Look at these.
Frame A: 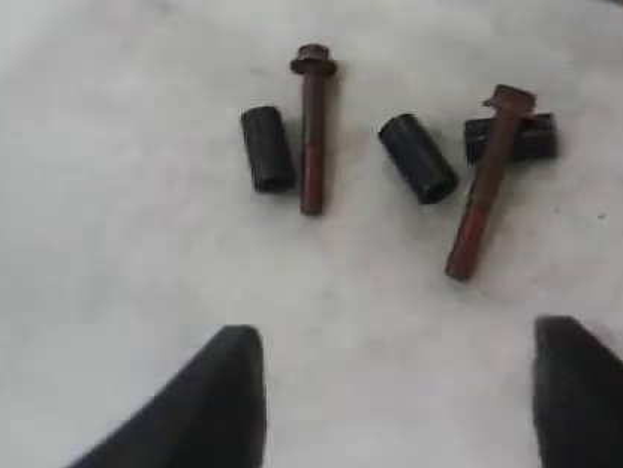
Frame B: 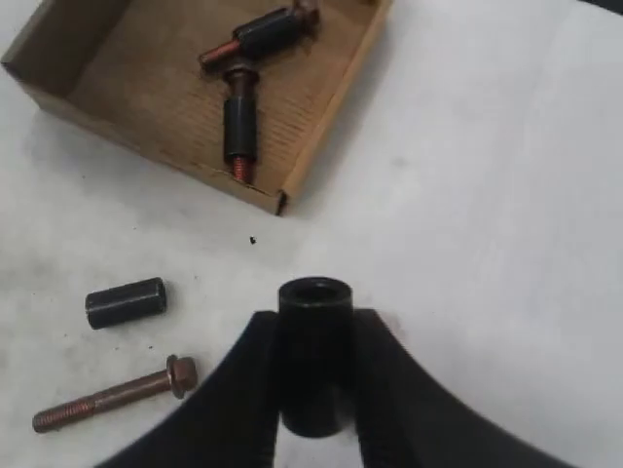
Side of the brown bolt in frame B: left.
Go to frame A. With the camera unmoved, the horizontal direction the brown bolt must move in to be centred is left.
